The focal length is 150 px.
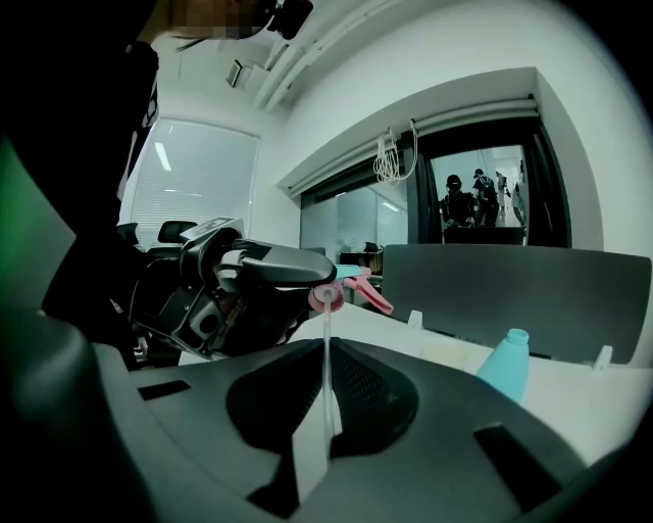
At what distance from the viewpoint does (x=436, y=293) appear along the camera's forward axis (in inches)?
14.23

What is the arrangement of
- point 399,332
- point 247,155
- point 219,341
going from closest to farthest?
point 219,341, point 399,332, point 247,155

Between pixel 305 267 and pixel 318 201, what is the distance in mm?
1844

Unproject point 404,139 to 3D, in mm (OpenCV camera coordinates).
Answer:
(472, -754, 736)

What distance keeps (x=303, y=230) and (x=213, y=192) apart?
1.088 metres

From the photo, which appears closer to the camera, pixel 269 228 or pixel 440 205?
pixel 440 205

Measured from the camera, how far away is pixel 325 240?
184.7 cm

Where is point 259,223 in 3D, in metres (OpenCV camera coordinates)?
(-0.740, -0.434, 1.586)

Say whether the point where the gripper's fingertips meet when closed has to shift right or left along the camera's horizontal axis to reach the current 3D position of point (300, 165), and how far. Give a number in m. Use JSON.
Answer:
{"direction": "left", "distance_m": 0.231}

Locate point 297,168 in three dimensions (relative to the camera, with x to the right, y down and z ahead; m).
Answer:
(-0.272, -0.864, 1.267)

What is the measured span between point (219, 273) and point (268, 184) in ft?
5.907

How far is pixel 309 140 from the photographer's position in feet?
3.623

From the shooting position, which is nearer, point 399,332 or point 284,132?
point 399,332

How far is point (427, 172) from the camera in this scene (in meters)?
0.747

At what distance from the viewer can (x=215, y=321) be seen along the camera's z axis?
0.113 meters

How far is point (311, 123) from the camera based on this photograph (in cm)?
109.7

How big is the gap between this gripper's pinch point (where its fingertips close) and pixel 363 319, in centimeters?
44.3

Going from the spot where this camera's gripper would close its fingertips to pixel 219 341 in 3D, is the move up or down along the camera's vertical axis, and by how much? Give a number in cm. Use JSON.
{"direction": "down", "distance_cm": 2.2}

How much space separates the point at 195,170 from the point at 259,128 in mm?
894

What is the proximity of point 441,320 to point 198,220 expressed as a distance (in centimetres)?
190.0

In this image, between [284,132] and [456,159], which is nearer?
[456,159]

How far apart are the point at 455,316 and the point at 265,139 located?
223.2cm

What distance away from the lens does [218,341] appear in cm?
11.9

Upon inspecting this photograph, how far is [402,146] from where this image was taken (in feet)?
2.504

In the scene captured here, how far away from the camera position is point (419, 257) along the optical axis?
0.398 meters

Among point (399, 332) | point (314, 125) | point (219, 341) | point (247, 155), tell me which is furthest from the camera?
point (247, 155)

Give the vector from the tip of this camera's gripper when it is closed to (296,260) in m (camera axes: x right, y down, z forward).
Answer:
(-0.018, -0.054, 0.019)
